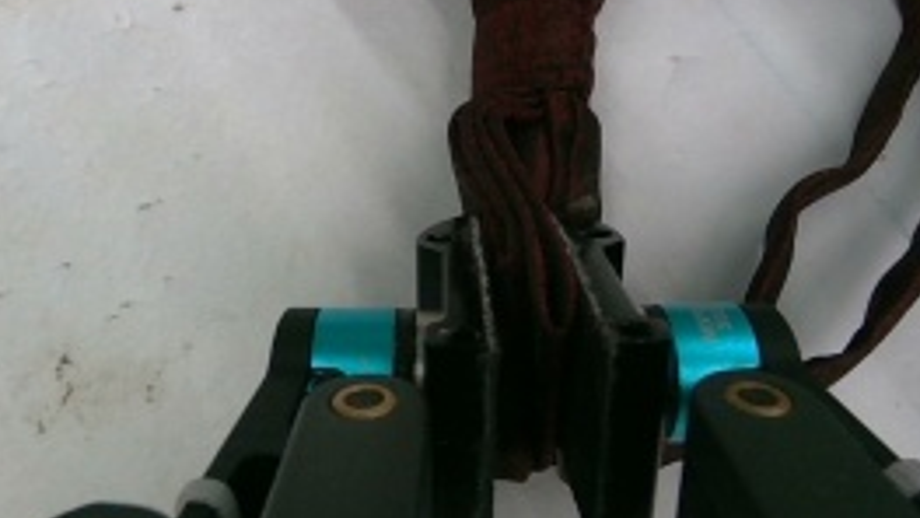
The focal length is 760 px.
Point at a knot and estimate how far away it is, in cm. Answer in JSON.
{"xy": [533, 33], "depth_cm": 9.6}
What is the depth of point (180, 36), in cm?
13.0
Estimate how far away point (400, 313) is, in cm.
8.5
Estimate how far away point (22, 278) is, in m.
0.119
